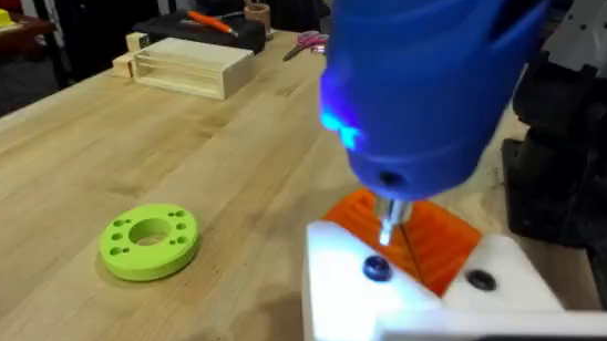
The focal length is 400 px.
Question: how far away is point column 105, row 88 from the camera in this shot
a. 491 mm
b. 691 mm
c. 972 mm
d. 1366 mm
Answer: b

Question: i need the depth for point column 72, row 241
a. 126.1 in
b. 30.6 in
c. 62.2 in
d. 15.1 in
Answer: d

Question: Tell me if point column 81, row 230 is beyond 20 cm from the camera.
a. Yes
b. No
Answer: a

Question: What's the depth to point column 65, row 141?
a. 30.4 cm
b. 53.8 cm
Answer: b

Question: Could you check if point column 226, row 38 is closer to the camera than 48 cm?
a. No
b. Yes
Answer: a

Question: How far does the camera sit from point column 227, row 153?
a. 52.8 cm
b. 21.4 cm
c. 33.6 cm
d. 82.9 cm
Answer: a

